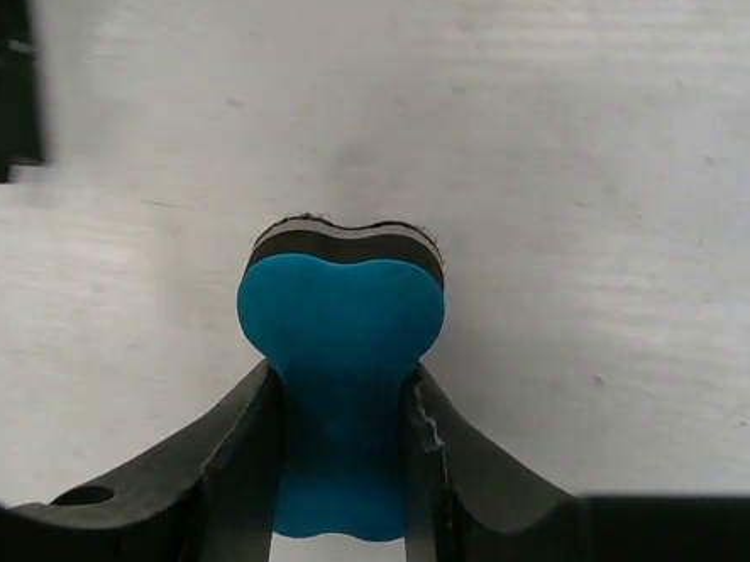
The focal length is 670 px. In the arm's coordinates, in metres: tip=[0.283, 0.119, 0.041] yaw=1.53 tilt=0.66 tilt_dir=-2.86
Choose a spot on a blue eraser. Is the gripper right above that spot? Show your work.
Blue eraser: at (342, 305)
Where the gripper would land: (343, 376)
Offset right in the picture ≈ 0.007 m
Offset up in the picture ≈ 0.023 m
Picture right, in the arm's axes = (cos(yaw), sin(yaw)) = (cos(1.53), sin(1.53)) = (0.041, 0.999)
Picture up, in the arm's axes = (-sin(yaw), cos(yaw)) = (-0.999, 0.041)
Move = offset right · picture right + offset up · picture up = 0.007 · (0.041, 0.999) + 0.023 · (-0.999, 0.041) = (-0.023, 0.008) m
Goal = tip + move = (0.283, 0.119) + (-0.023, 0.008) = (0.260, 0.127) m
Length of the move = √((-0.023)² + 0.008²) = 0.024 m
Lined up (within 0.02 m)? 0.024 ≥ 0.02, so no
